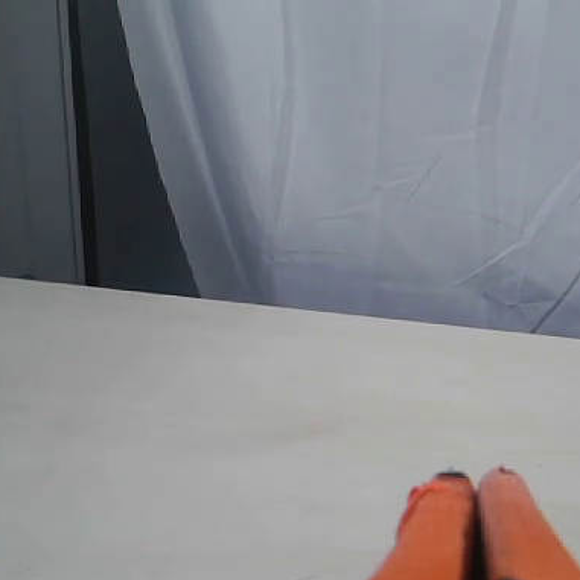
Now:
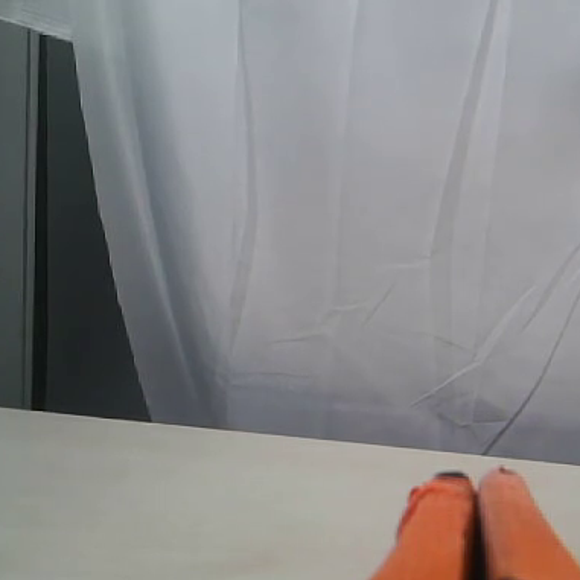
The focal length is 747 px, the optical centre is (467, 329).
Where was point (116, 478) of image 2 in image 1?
[169, 350]
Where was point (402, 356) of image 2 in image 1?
[448, 234]
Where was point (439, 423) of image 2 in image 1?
[485, 303]
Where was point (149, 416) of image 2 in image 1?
[197, 290]
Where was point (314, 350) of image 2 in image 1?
[358, 228]
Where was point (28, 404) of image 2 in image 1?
[81, 283]
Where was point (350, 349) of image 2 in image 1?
[395, 226]
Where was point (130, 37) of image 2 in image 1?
out of view
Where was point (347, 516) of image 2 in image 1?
[396, 389]
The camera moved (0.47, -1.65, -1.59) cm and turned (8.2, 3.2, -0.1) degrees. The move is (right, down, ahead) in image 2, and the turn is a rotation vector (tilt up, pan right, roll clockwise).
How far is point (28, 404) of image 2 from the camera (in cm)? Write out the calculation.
Same point in image 1: (81, 283)
Lens distortion: too large to triangulate
Depth by eye: about 89.8 cm
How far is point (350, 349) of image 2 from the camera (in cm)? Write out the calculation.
Same point in image 1: (395, 226)
Lens distortion: small
Corrected for the turn = (395, 226) rotated by (-8.2, -3.2, 0.1) degrees = (354, 333)
Shift in y = 333 - 349 = -16 px
Pixels from centre = 333 - 329 = 4 px
Depth = (focal length * move down - pixels from centre * move ahead) / shift = (747 * (-1.65) - 4 * (-1.59)) / (-16) = (-1232.55 - (-6.36)) / (-16) = -1226.19 / (-16) = 76.6 cm
